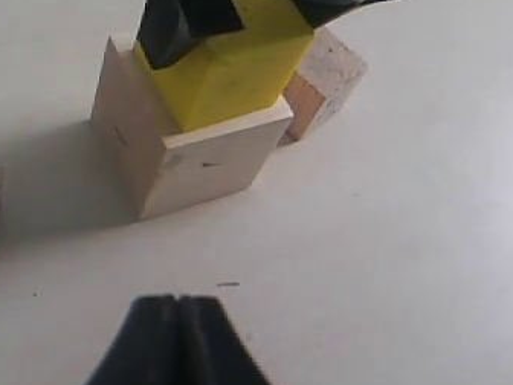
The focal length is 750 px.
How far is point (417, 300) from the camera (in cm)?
45.7
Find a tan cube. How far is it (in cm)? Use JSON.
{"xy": [173, 170], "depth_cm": 40.2}
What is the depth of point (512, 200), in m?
0.518
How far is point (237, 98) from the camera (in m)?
0.377
